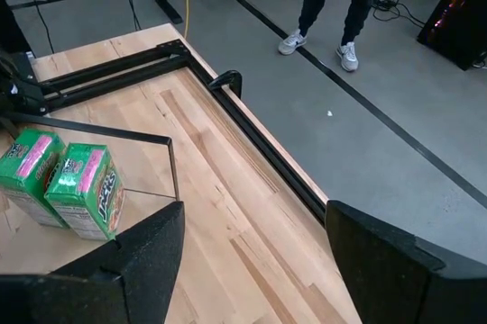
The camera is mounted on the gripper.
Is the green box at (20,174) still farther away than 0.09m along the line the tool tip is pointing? Yes
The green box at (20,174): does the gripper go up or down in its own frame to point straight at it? Down
